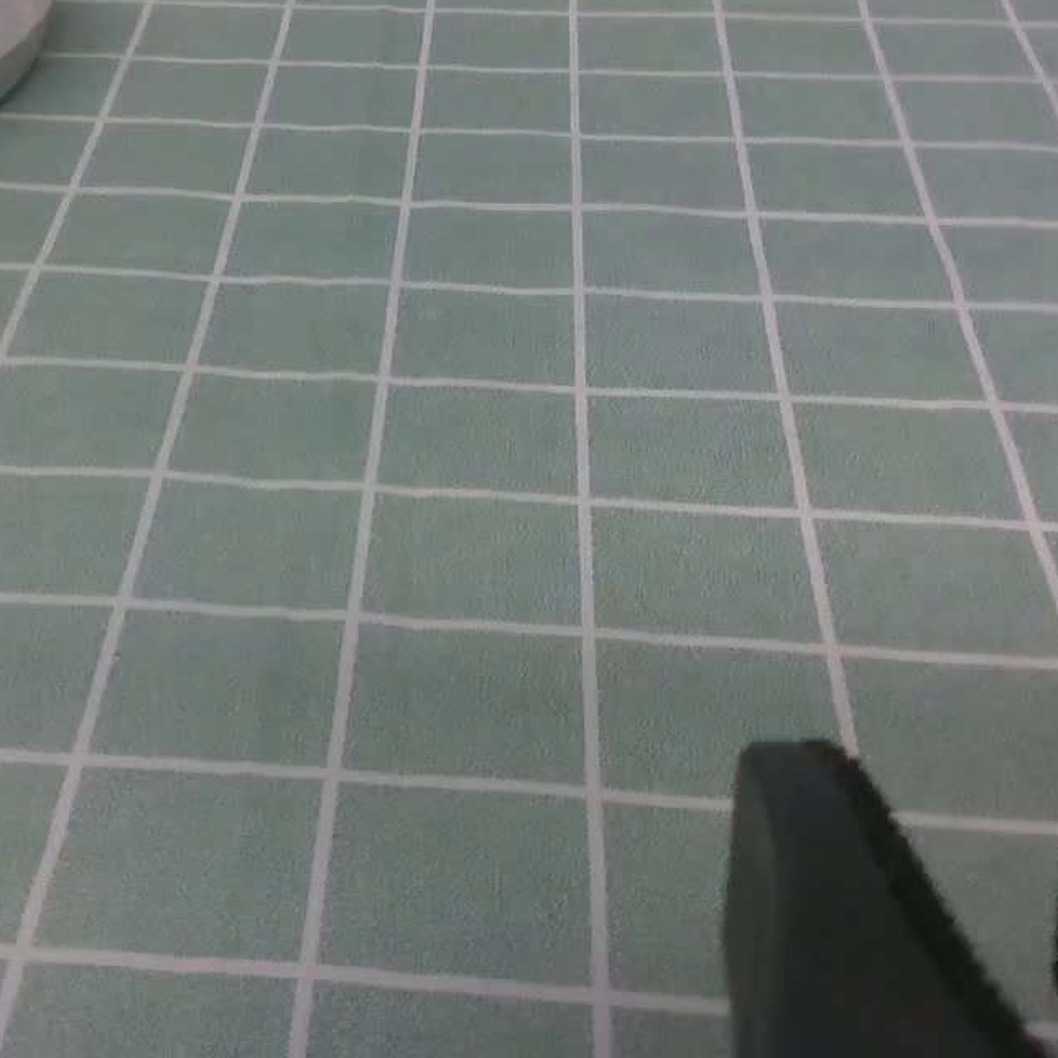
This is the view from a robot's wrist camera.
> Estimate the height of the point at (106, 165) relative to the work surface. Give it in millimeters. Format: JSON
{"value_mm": 0}
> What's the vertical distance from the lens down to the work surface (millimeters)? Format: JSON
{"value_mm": 228}
